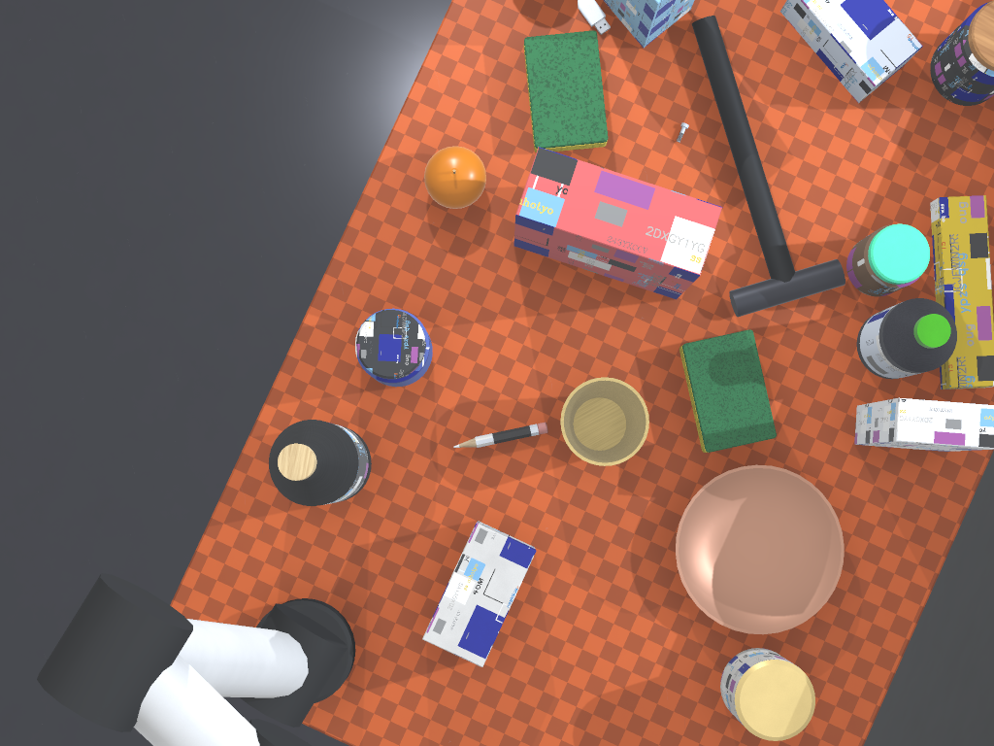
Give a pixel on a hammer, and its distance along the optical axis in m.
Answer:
(757, 191), 1.664 m

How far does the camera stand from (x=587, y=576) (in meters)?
1.668

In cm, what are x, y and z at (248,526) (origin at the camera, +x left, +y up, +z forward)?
(24.4, -15.1, 167.2)

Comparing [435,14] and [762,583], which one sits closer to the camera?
[762,583]

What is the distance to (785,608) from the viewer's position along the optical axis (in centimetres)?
165.1

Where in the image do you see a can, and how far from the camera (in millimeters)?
(768, 694), 1552 millimeters

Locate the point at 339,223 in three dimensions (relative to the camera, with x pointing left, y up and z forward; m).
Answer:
(0.241, 0.227, 2.593)

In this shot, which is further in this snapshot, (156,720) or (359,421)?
(359,421)

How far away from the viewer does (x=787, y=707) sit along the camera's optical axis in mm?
1551

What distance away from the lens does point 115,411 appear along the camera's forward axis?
2.578m

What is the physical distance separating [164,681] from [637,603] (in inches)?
23.96

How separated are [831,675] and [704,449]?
0.255 m

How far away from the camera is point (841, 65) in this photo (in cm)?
165.9

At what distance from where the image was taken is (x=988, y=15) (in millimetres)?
1551

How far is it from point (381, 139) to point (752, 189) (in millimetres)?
1043

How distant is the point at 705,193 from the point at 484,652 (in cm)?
50.1

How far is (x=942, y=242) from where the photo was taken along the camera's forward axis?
1651 millimetres

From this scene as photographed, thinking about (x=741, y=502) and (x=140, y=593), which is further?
(x=741, y=502)

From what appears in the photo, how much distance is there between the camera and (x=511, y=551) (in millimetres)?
1589
